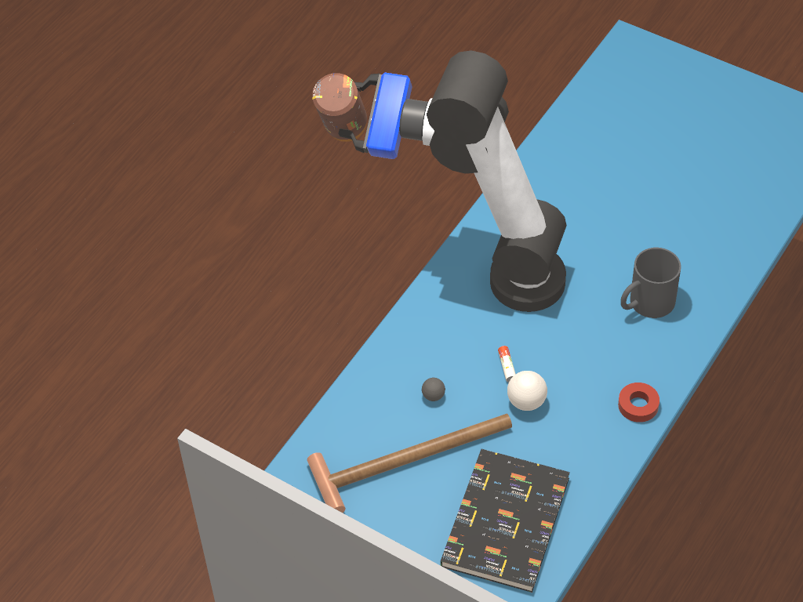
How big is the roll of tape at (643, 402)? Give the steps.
Actual span ~ 6.8 cm
Opposite edges: (618, 402), (659, 402)
Span in pixels = 659 - 618 = 41 px
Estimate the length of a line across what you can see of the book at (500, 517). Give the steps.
Actual span ~ 15.2 cm
Opposite edges: (460, 504), (550, 534)
Span in pixels = sqrt((550 - 460)**2 + (534 - 504)**2) = 95 px
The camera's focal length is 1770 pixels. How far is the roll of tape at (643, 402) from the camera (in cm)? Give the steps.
Depth = focal length * actual span / span in pixels = 1770 * 6.8 / 41 = 293.6 cm
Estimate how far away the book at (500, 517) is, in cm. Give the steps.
Depth = focal length * actual span / span in pixels = 1770 * 15.2 / 95 = 283.2 cm
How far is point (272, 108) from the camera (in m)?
4.541
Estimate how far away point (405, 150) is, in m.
4.439
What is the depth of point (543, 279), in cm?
302.2
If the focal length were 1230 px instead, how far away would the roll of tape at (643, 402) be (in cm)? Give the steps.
Depth = focal length * actual span / span in pixels = 1230 * 6.8 / 41 = 204.0 cm
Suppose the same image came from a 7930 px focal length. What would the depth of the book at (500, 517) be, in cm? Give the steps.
Depth = focal length * actual span / span in pixels = 7930 * 15.2 / 95 = 1268.8 cm
